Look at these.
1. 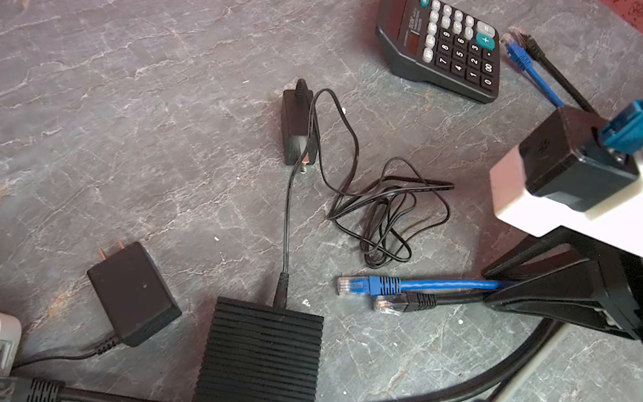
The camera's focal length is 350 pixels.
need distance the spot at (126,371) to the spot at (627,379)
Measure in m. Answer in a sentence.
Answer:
The spot at (126,371) and the spot at (627,379) are 0.342 meters apart.
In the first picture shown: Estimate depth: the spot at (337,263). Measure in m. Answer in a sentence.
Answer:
The range from the camera to the spot at (337,263) is 0.262 meters.
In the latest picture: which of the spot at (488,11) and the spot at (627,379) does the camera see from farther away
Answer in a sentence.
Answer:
Ranking the spot at (488,11) and the spot at (627,379) by depth, the farther comes out as the spot at (488,11).
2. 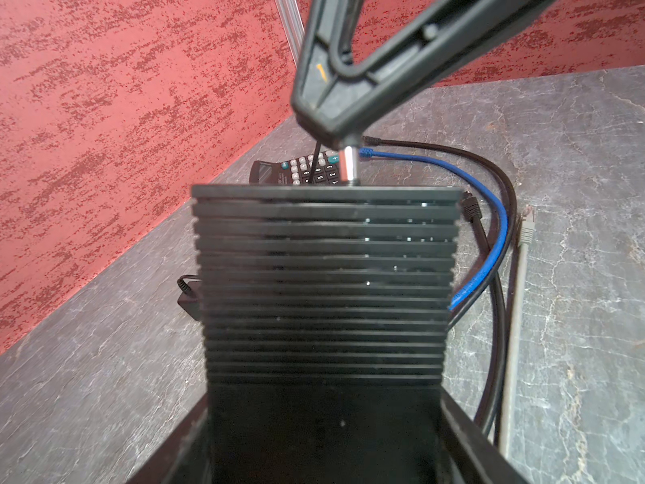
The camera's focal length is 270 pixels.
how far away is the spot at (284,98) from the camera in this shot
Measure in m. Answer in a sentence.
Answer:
The spot at (284,98) has a depth from the camera of 0.674 meters.
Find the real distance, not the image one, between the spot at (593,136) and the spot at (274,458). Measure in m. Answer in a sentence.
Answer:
Between the spot at (593,136) and the spot at (274,458), the distance is 0.403 meters.
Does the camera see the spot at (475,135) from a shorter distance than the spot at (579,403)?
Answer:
no
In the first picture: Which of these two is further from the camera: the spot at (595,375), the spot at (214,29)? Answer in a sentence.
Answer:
From the camera's viewpoint, the farther of the spot at (595,375) and the spot at (214,29) is the spot at (214,29).
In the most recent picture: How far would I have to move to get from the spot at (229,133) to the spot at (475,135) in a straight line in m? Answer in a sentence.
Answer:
Taking depth into account, the spot at (229,133) and the spot at (475,135) are 0.467 meters apart.
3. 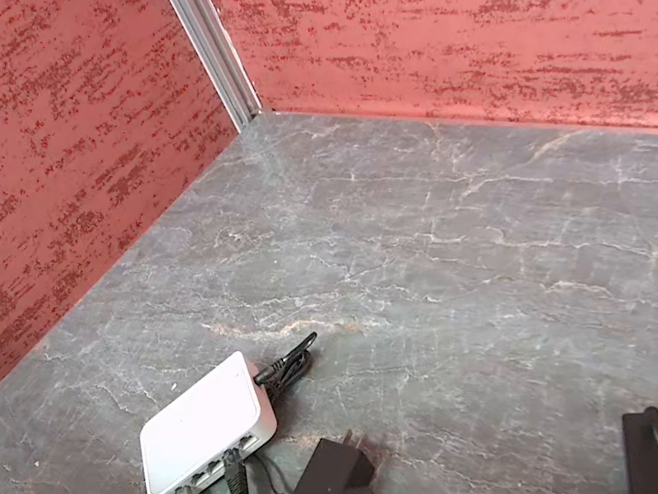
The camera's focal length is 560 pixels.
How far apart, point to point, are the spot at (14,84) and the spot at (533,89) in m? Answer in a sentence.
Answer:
The spot at (533,89) lies at a distance from the spot at (14,84) of about 0.551 meters.
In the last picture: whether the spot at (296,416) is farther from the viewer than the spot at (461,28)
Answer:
no
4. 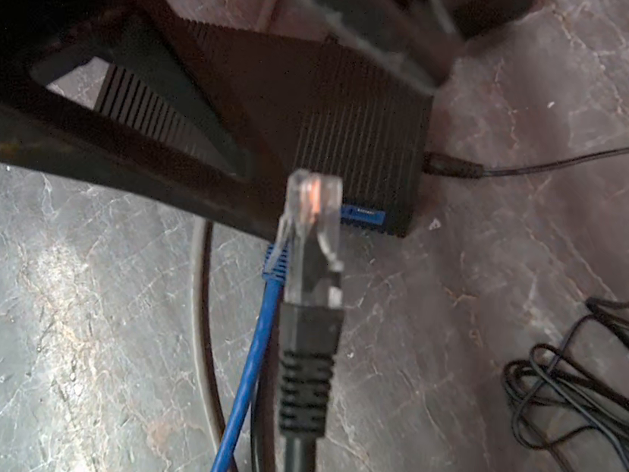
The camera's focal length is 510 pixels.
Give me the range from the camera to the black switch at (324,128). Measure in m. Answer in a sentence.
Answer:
In this image, the depth of the black switch at (324,128) is roughly 0.215 meters.
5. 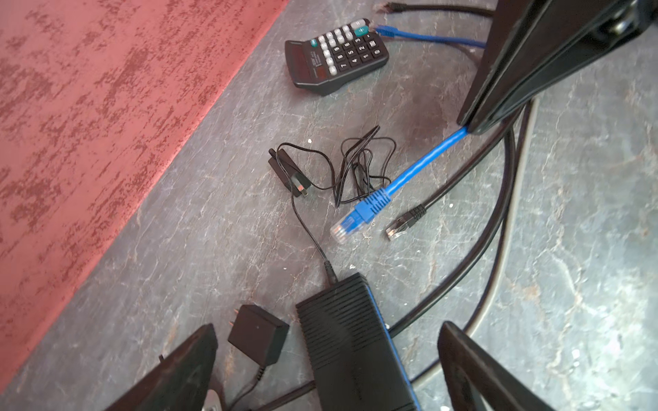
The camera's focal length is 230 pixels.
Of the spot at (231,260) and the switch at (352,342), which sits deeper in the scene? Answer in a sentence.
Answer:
Between the spot at (231,260) and the switch at (352,342), the object deeper in the scene is the spot at (231,260).
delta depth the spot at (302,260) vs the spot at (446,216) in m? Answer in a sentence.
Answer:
The spot at (302,260) sits deeper in the scene than the spot at (446,216), by 0.038 meters.
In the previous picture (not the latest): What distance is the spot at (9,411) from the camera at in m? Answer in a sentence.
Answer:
The z-distance from the camera to the spot at (9,411) is 0.205 meters.
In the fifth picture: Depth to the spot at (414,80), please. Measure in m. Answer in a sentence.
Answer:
The spot at (414,80) appears at a camera distance of 0.309 meters.
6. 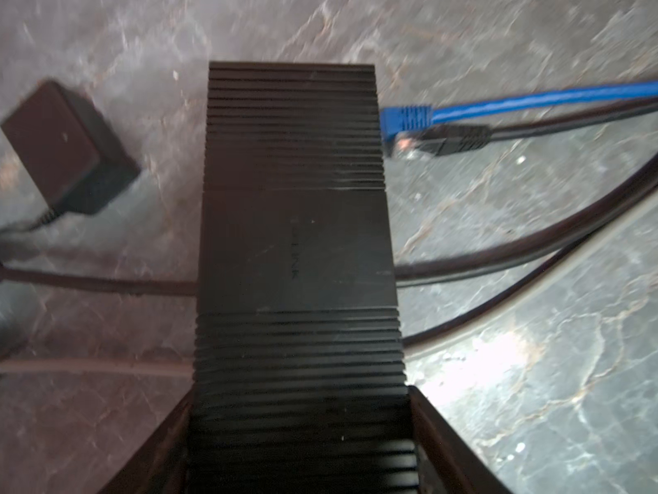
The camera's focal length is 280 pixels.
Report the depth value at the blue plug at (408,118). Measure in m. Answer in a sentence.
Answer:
From the lens, the blue plug at (408,118) is about 0.137 meters away.
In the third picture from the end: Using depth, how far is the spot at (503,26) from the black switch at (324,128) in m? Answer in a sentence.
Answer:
The distance of the spot at (503,26) from the black switch at (324,128) is about 0.118 meters.
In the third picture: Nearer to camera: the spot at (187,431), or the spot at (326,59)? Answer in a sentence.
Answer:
Between the spot at (187,431) and the spot at (326,59), the one that comes first in depth is the spot at (187,431).
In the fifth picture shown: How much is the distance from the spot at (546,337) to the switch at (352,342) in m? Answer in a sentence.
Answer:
Measured in 3D, the distance from the spot at (546,337) to the switch at (352,342) is 0.140 meters.
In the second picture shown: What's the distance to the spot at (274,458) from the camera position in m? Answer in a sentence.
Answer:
The depth at the spot at (274,458) is 0.075 meters.
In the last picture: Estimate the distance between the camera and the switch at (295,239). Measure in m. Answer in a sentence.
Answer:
From where the picture was taken, the switch at (295,239) is about 0.092 meters away.
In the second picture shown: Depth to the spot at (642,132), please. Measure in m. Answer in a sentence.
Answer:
The depth of the spot at (642,132) is 0.271 meters.
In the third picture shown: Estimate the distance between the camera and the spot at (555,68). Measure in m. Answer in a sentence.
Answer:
Looking through the camera, the spot at (555,68) is about 0.531 meters away.
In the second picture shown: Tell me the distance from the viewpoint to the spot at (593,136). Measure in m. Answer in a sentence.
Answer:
The spot at (593,136) is at a depth of 0.289 meters.
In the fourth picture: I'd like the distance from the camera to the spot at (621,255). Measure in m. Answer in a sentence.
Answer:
Looking through the camera, the spot at (621,255) is about 0.227 meters away.
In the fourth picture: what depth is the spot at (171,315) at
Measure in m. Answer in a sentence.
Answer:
The depth at the spot at (171,315) is 0.219 meters.
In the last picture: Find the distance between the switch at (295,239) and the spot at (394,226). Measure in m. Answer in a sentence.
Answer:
The switch at (295,239) and the spot at (394,226) sit about 0.068 meters from each other.
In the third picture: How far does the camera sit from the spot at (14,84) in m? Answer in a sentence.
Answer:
The z-distance from the camera to the spot at (14,84) is 0.643 meters.
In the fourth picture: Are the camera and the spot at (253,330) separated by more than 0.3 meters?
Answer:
no
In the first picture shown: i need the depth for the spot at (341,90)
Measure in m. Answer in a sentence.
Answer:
Along the camera's viewing axis, the spot at (341,90) is 0.358 meters out.
